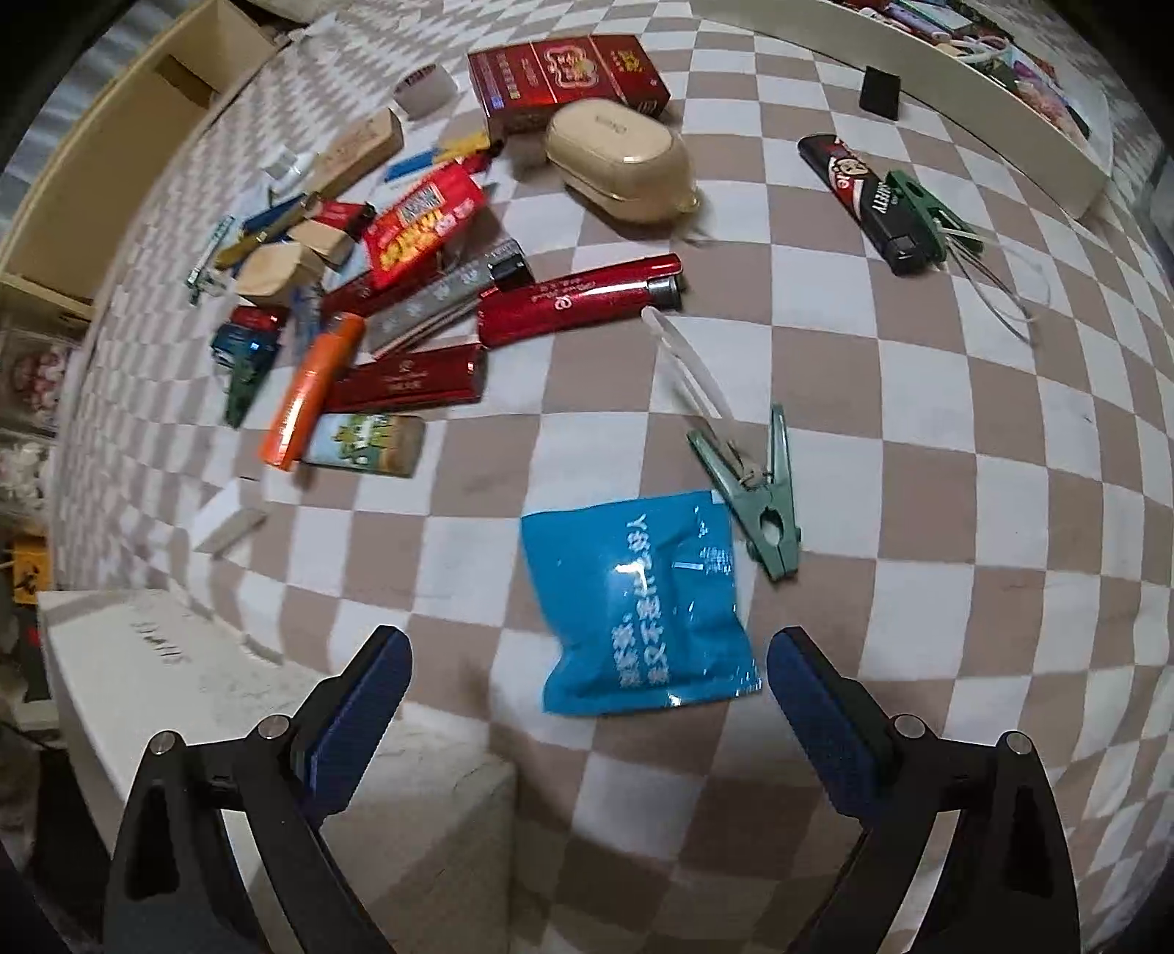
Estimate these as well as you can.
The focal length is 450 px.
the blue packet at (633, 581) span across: 5.8 centimetres
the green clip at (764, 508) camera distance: 13.0 centimetres
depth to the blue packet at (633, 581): 13.0 centimetres
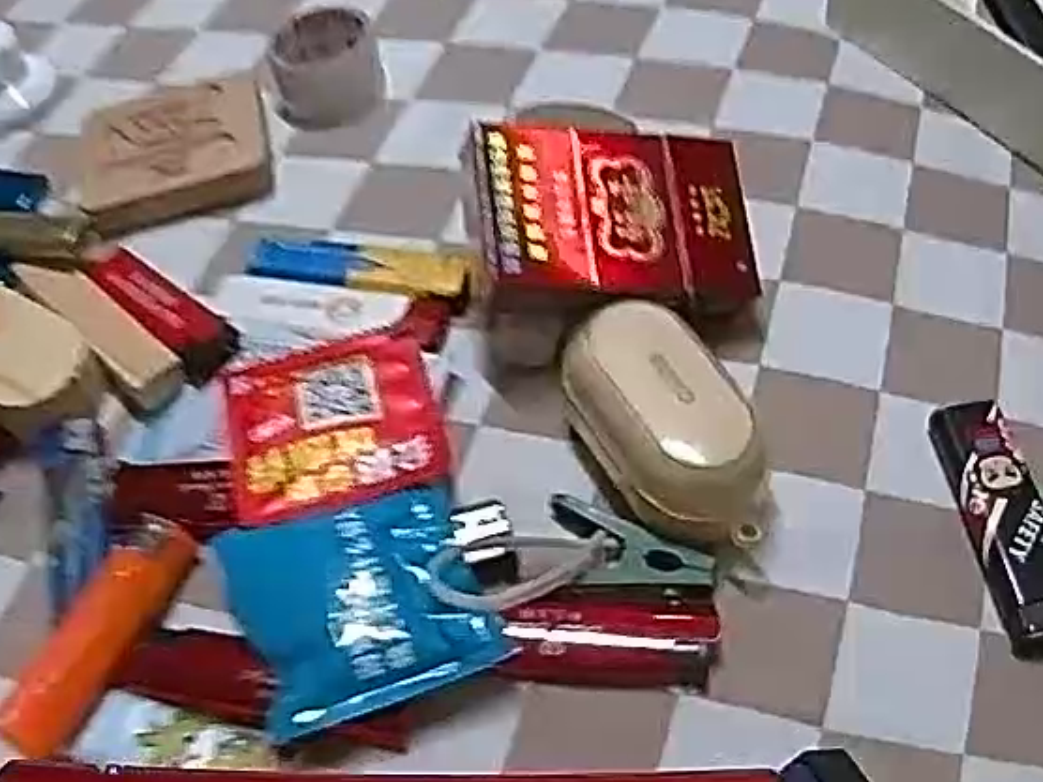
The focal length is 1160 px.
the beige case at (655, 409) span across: 4.4 centimetres
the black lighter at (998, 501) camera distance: 30.0 centimetres
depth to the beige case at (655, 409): 30.7 centimetres
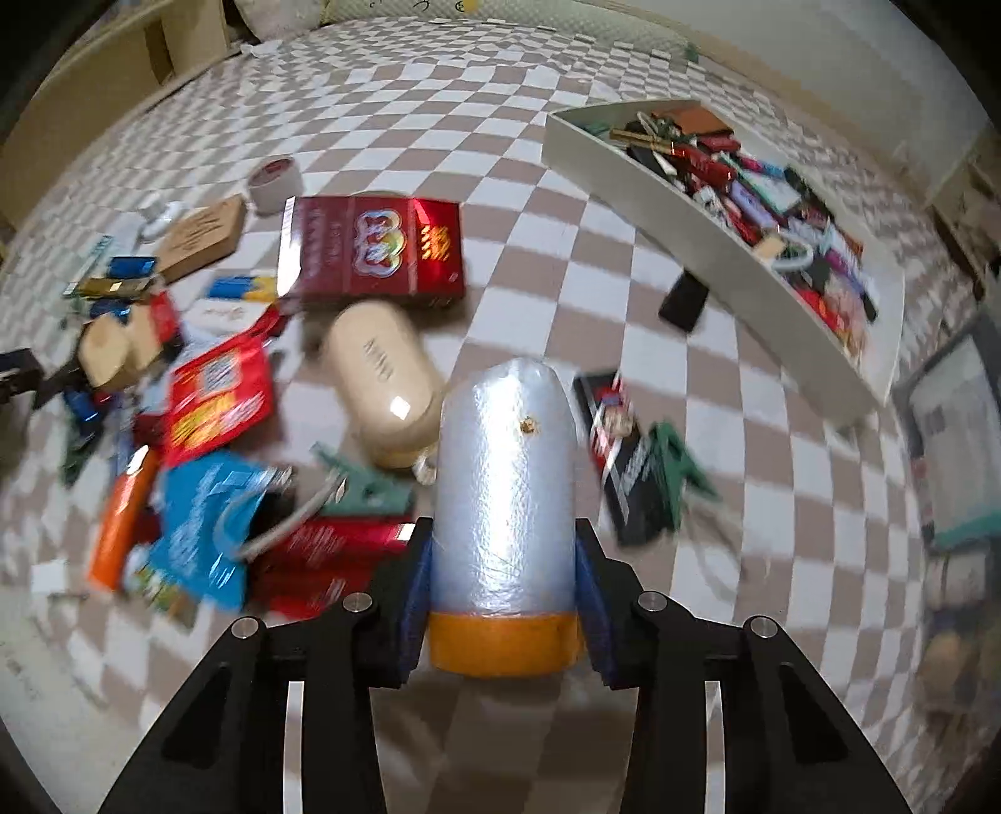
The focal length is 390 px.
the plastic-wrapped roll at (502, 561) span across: 3.7 centimetres
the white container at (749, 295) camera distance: 19.7 centimetres
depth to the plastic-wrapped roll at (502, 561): 8.9 centimetres
